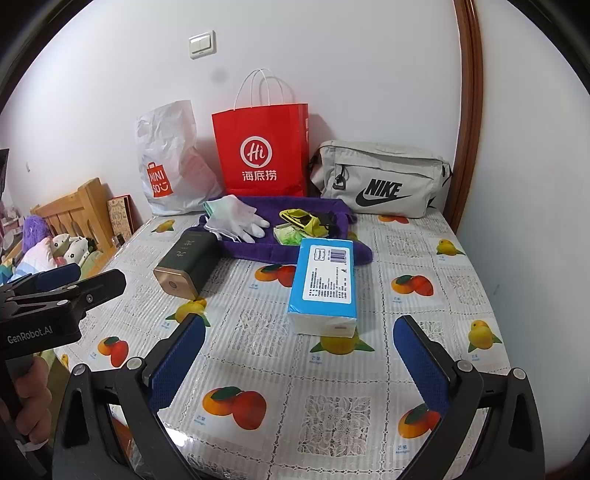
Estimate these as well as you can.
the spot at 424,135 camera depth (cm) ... 54.7
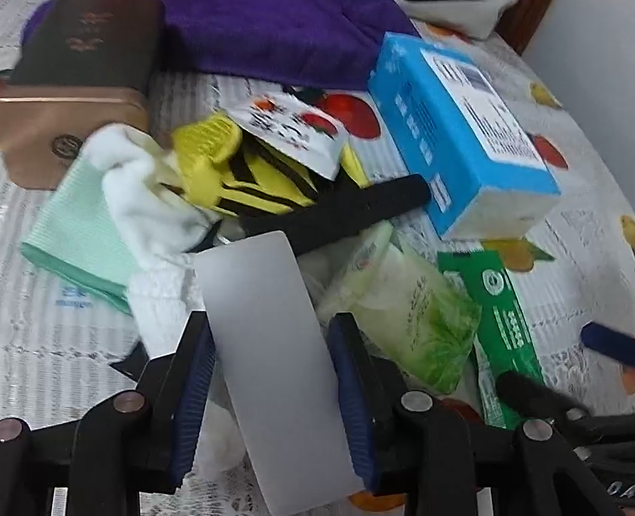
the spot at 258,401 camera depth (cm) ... 11.1
